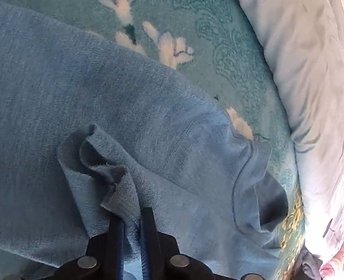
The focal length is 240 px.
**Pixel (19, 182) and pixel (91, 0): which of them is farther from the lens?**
pixel (91, 0)

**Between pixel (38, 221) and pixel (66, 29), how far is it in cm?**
10.1

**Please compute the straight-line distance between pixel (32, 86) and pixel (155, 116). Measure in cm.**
7.3

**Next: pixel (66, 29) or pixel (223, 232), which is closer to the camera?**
pixel (66, 29)

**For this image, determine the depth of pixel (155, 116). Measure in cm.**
14.4

